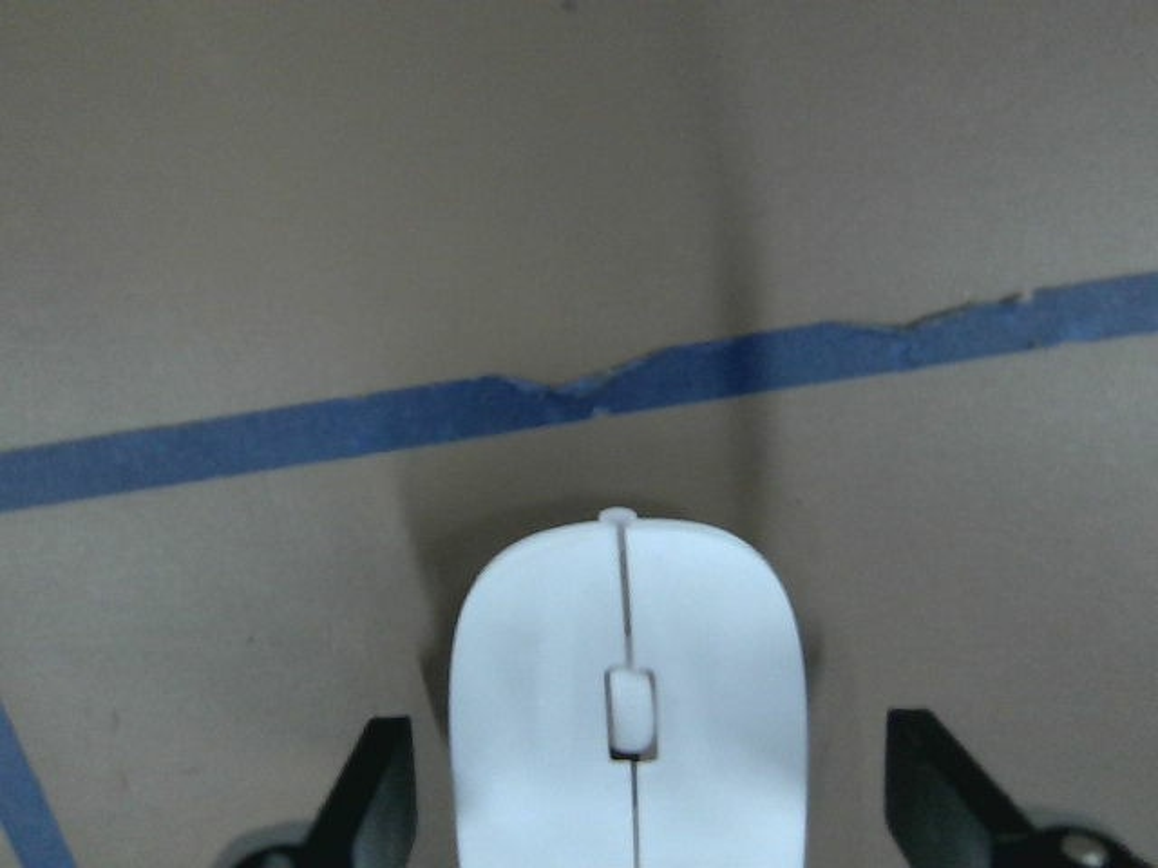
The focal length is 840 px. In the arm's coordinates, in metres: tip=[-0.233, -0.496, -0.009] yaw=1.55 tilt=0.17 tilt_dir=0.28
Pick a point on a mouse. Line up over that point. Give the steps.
Mouse: at (628, 709)
Where the gripper would land: (644, 736)
Offset right in the picture ≈ -0.005 m
Offset up in the picture ≈ 0.024 m
Picture right, in the arm's axes = (cos(yaw), sin(yaw)) = (cos(1.55), sin(1.55)) = (0.021, 1.000)
Picture up, in the arm's axes = (-sin(yaw), cos(yaw)) = (-1.000, 0.021)
Move = offset right * picture right + offset up * picture up = -0.005 * (0.021, 1.000) + 0.024 * (-1.000, 0.021) = (-0.024, -0.004) m
New position = tip + move = (-0.233, -0.496) + (-0.024, -0.004) = (-0.257, -0.500) m
Length of the move = sqrt((-0.024)^2 + (-0.004)^2) = 0.024 m
Already lined up (within 0.02 m)? 0.024 >= 0.02, so no
